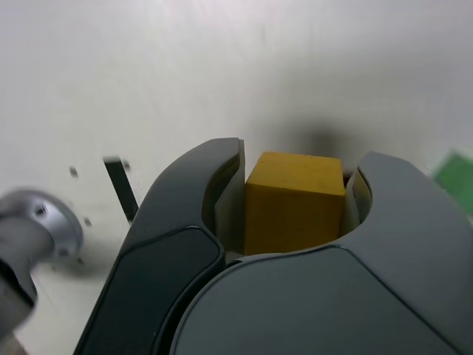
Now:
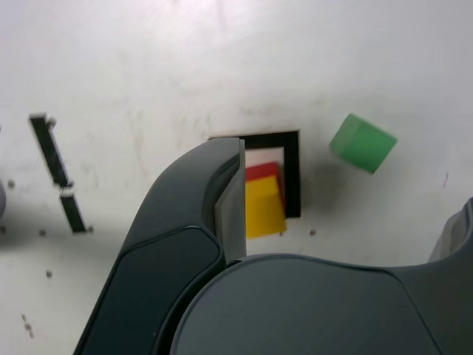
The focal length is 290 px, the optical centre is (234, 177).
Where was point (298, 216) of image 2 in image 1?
hidden
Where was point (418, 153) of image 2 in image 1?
out of view
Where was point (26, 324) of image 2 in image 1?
hidden
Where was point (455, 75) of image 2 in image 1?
out of view
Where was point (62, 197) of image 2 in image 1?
hidden
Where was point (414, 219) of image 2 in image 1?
out of view
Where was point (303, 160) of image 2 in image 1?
hidden
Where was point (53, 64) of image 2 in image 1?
[127, 109]
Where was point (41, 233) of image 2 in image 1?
hidden
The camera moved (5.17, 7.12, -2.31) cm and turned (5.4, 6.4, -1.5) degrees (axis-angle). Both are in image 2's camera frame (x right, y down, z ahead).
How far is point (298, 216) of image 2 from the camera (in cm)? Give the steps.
In image 1: hidden, so can't triangulate
Estimated depth: about 34.5 cm
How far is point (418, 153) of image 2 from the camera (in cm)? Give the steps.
In image 1: out of view, so can't triangulate
Estimated depth: about 30.9 cm
